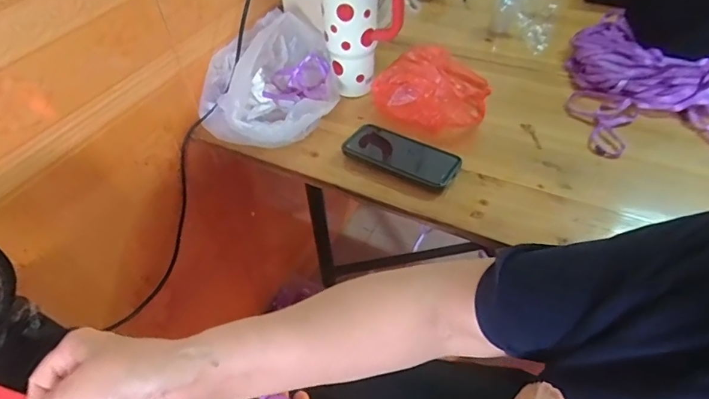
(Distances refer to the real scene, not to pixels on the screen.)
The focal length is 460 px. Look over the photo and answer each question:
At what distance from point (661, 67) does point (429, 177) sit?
1.351ft

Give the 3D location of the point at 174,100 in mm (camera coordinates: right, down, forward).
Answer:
(-278, -153, 706)

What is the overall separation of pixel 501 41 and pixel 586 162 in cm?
36.1

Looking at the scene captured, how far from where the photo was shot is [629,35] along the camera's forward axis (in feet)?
2.481

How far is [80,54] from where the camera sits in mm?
554

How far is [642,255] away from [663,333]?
45mm

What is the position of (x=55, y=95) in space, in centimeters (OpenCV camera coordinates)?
(-35.3, -12.2, 54.1)

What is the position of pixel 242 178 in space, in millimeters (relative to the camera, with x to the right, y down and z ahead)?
(-250, -47, 1022)

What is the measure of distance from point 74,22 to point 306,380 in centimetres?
49.0

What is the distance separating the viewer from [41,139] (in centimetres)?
54.9

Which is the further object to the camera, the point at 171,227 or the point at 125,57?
the point at 171,227

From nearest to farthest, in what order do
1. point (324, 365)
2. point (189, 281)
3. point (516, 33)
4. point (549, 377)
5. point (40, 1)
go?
1. point (549, 377)
2. point (324, 365)
3. point (40, 1)
4. point (516, 33)
5. point (189, 281)

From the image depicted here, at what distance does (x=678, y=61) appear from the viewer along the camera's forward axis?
2.321ft

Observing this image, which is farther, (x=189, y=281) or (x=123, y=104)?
(x=189, y=281)

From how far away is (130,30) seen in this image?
60.7cm

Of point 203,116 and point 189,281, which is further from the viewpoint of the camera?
point 189,281

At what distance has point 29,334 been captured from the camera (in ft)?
1.513

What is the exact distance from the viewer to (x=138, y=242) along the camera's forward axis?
2.432ft

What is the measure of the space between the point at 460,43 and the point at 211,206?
625 mm

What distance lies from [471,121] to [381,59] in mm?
316

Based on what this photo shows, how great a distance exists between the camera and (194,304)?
102.9 cm

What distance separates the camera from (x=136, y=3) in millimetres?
603

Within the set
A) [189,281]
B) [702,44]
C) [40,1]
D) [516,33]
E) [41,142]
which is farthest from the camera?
[189,281]
